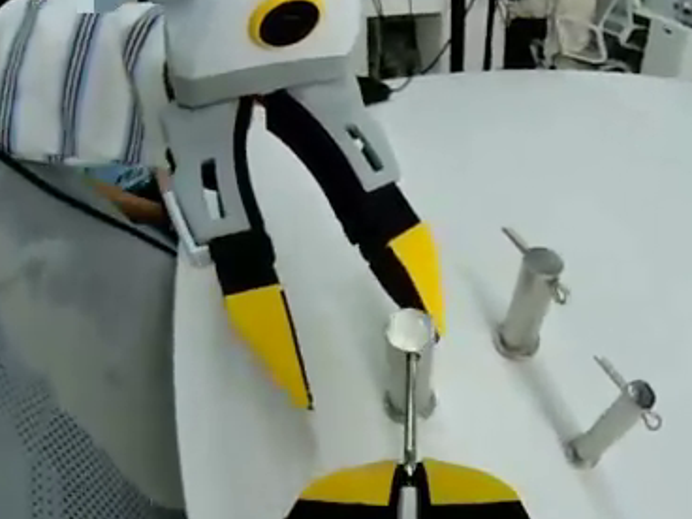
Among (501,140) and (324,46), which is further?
(501,140)

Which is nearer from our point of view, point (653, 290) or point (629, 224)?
point (653, 290)

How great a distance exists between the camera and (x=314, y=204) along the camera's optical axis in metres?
0.318

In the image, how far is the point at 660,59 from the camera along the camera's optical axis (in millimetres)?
2109

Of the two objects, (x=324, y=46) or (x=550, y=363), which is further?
(x=550, y=363)

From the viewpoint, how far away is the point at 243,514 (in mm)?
152

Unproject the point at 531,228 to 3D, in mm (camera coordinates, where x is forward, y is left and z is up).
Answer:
(270, -135, 25)

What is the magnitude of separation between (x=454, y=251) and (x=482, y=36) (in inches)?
75.72

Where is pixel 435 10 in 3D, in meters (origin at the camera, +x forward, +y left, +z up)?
(1.699, -0.405, 1.278)

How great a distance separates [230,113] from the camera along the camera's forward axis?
15.0cm

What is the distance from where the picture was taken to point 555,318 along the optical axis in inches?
8.26

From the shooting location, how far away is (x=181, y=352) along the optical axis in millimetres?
225

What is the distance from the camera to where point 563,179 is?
12.35 inches

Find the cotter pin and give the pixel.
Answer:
[407, 440]

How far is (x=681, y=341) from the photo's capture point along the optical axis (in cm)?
18.0

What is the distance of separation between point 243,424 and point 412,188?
221mm

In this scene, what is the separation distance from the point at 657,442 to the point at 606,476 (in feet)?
0.126

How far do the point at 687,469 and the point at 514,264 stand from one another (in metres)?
0.171
